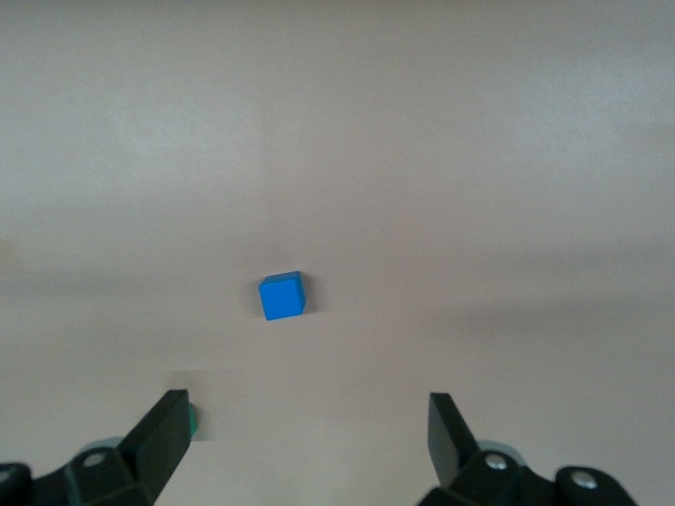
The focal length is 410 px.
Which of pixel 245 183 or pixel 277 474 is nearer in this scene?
pixel 245 183

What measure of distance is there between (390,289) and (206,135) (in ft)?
1.066

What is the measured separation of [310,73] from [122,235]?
344mm

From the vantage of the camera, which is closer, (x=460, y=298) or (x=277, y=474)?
(x=460, y=298)

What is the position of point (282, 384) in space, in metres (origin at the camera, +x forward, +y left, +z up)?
(0.606, 0.086, -0.193)

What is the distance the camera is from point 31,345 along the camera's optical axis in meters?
0.618

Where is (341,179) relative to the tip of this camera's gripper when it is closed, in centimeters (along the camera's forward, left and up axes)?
(37.9, -1.2, 15.9)

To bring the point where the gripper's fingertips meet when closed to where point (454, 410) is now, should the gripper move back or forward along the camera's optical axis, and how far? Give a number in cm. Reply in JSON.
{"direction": "back", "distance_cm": 3.3}

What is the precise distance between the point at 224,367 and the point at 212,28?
46.5cm

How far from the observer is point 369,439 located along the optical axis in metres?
0.616

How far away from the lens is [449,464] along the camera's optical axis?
12.2 centimetres

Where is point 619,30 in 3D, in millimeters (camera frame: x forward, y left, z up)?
(491, -339, 273)

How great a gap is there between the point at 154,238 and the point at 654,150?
674 millimetres

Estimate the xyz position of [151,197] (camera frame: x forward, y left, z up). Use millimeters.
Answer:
(563, 262, 79)

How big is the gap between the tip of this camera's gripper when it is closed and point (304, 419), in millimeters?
492

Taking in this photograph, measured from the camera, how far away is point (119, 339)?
0.608 metres

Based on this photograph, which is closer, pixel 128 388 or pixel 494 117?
pixel 494 117

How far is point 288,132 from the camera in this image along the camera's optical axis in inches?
21.08

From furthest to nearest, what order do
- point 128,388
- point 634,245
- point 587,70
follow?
point 128,388
point 634,245
point 587,70

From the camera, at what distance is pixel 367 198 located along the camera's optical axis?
546 millimetres

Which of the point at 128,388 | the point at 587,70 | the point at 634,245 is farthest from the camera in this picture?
the point at 128,388

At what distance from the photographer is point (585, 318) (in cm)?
56.0

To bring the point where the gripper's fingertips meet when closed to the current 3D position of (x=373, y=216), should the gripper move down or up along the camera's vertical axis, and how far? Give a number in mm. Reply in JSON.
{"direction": "up", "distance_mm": 111}

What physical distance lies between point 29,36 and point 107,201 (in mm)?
230

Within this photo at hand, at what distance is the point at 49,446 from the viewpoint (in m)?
0.652

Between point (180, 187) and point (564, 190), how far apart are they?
513 mm

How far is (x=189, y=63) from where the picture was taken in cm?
52.6
